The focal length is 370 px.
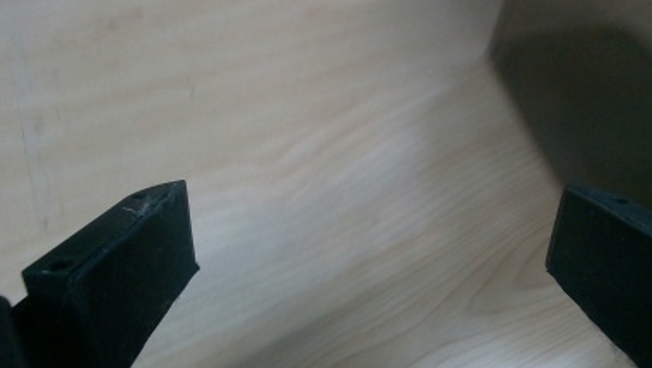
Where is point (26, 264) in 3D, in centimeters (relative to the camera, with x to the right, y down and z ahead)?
(-14.8, 4.0, 18.6)

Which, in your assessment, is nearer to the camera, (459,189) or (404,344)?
(404,344)

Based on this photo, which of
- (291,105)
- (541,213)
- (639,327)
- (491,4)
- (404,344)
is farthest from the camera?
(491,4)

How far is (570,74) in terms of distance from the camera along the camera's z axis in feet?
0.80

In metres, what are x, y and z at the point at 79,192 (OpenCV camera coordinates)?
(-0.134, 0.005, 0.204)

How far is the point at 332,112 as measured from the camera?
0.754ft

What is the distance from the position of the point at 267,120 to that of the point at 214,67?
58 millimetres

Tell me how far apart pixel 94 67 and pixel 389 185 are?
207 mm

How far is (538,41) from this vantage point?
0.851ft

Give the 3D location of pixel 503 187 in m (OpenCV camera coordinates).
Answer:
(0.100, 0.002, 0.205)

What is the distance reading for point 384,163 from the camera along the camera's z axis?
21.3cm

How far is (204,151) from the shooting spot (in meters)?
0.22

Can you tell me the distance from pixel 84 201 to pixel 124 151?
34 mm

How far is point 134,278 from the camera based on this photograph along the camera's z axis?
6.8 centimetres

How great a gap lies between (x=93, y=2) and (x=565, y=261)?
1.104 feet

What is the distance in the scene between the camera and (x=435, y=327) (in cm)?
17.1

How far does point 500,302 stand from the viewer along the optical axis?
0.18 m

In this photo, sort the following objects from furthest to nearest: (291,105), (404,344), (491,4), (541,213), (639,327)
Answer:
(491,4), (291,105), (541,213), (404,344), (639,327)

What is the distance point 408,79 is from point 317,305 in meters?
0.15

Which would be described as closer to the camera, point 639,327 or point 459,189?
point 639,327

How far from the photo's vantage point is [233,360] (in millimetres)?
166

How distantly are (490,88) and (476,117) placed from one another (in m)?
0.03
